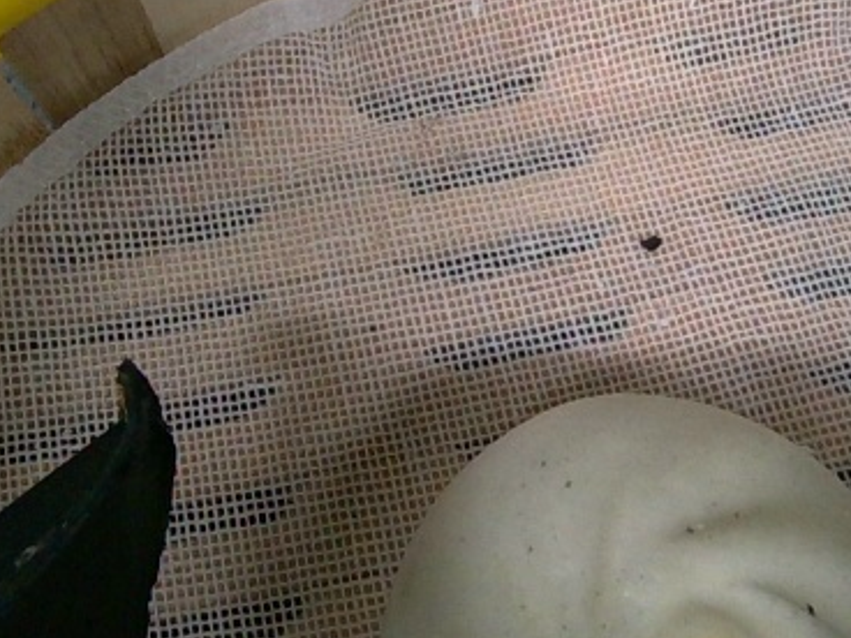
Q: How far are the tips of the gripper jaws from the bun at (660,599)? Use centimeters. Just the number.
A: 2.5
